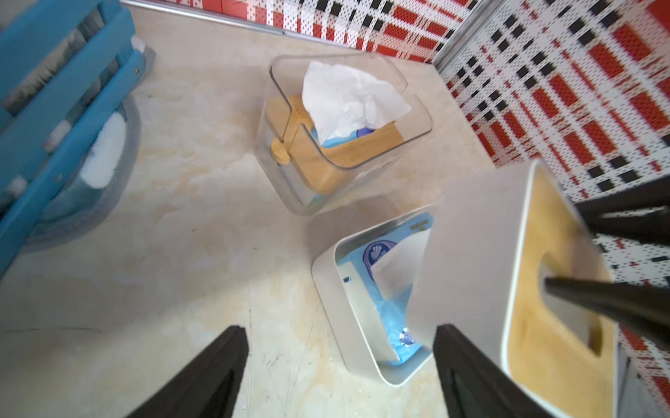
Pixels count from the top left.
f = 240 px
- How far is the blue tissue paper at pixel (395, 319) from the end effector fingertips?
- ~134 mm
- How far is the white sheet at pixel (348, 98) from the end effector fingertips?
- ~236 mm
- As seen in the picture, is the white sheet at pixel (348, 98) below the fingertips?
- no
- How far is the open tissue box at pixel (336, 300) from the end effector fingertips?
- ~130 mm
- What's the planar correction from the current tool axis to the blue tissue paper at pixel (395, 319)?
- 51 mm right; 92 mm down
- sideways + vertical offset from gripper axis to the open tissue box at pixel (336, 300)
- 2 mm left; 85 mm down
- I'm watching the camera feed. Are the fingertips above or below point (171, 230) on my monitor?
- below
